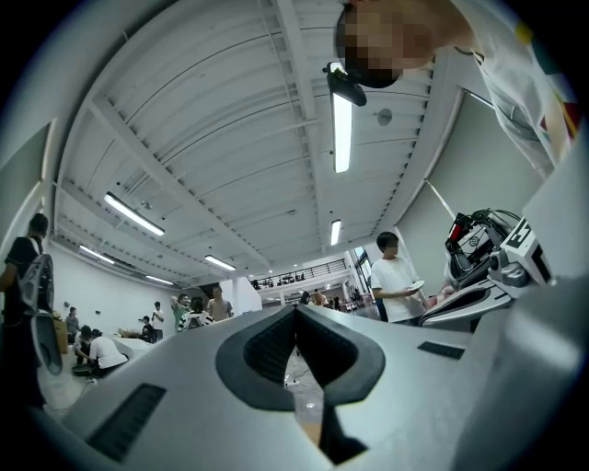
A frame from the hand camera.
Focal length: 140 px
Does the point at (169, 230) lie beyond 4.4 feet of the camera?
yes
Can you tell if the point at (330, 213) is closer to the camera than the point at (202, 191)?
no
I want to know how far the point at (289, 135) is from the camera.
4.7 feet
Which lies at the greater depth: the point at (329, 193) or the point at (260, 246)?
the point at (260, 246)
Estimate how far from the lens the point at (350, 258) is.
15.3 feet
